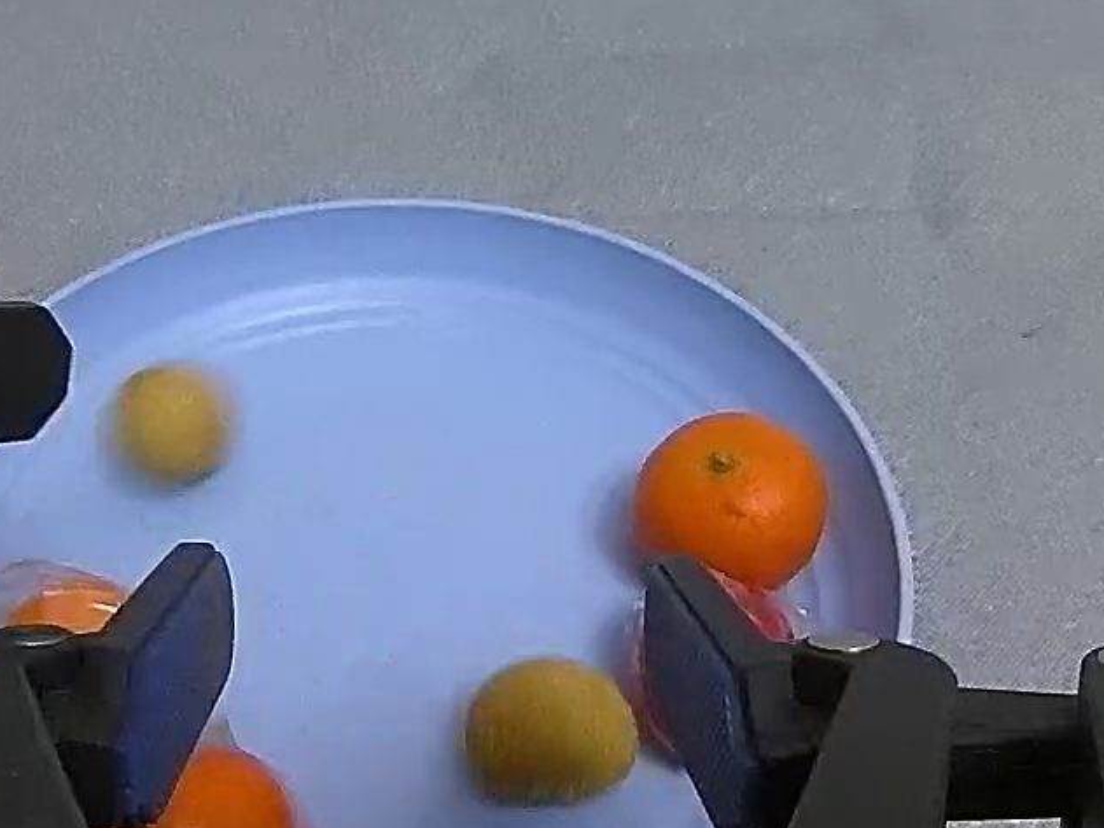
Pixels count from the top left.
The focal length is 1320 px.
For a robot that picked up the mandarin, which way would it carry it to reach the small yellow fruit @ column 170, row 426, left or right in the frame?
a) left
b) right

a) left

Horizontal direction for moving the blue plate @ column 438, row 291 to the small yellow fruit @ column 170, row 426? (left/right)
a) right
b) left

b) left

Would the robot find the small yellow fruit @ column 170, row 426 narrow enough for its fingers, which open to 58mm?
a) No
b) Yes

b) Yes

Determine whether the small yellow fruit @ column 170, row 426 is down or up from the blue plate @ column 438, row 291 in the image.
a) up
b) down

b) down

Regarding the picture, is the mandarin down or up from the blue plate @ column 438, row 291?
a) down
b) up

a) down

